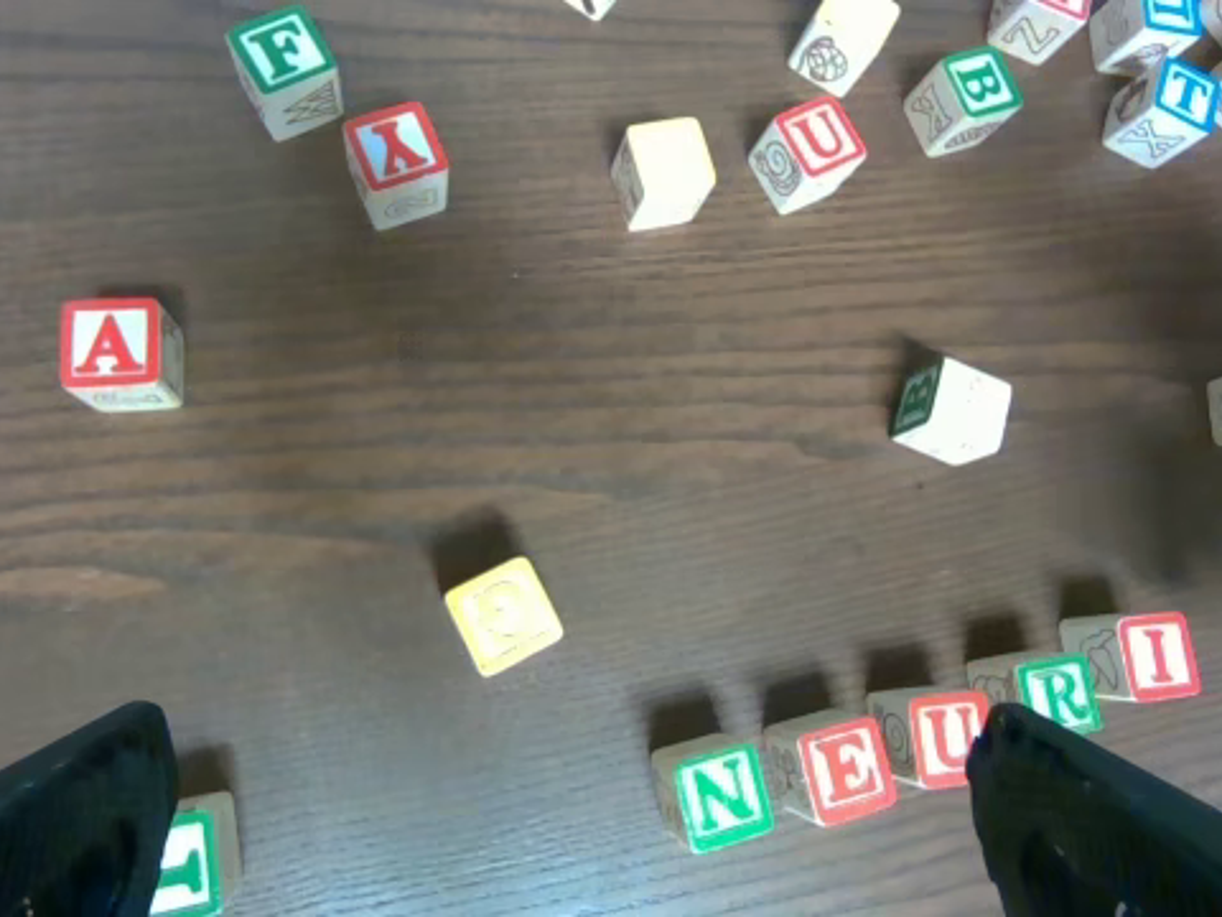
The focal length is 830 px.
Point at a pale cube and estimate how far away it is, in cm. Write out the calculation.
Location: (665, 177)
Endpoints: (652, 124), (674, 224)
Apparent span = sqrt((674 - 652)^2 + (224 - 124)^2) = 102 px
True span ≈ 3.9 cm
Distance from the camera = focal length * true span / apparent span = 830 * 3.9 / 102 = 31.7 cm
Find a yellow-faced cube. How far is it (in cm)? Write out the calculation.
Location: (505, 620)
Endpoints: (483, 573), (525, 658)
Apparent span = sqrt((525 - 483)^2 + (658 - 573)^2) = 95 px
True span ≈ 3.0 cm
Distance from the camera = focal length * true span / apparent span = 830 * 3.0 / 95 = 26.2 cm
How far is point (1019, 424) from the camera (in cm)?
35.2
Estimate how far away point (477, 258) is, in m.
0.33
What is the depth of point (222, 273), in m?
0.31
